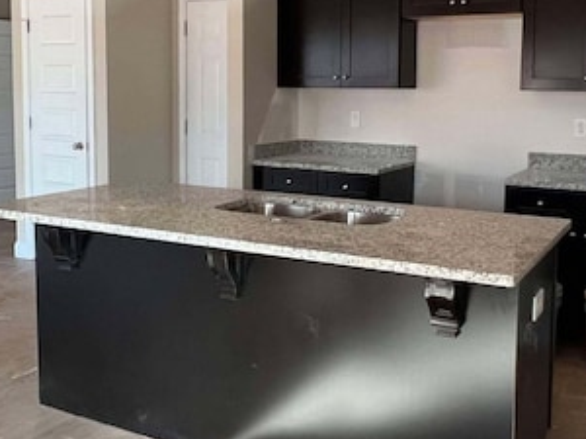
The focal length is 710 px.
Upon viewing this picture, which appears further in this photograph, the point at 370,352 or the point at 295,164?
the point at 295,164

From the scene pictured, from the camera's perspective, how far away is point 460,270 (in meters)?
1.92

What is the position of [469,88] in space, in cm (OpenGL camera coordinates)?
(118, 88, -459)

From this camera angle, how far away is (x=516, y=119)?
14.7ft

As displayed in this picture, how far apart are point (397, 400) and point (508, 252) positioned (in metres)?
0.66

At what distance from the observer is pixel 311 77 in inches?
191

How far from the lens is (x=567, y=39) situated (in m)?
3.94

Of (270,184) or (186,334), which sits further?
(270,184)

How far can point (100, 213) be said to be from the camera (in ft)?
9.05

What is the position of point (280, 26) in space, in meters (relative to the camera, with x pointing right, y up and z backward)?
(-0.09, 1.38, -4.92)

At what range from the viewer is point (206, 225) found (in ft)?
8.30

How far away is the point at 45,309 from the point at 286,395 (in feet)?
4.04

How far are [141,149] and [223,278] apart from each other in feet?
9.76

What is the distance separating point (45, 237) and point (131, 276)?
1.45 ft

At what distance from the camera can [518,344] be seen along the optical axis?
2184mm

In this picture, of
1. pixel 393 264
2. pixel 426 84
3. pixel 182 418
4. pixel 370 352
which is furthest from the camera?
pixel 426 84

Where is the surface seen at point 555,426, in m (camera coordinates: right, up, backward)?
(1.10, -0.86, -3.01)

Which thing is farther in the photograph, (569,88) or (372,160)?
(372,160)

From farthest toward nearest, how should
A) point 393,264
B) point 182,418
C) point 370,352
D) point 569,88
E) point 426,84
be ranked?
1. point 426,84
2. point 569,88
3. point 182,418
4. point 370,352
5. point 393,264

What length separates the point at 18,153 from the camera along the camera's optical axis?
5678 mm

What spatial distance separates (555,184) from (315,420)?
202 centimetres

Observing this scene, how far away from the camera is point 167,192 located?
3271 mm

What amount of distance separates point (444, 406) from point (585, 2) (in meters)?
2.66
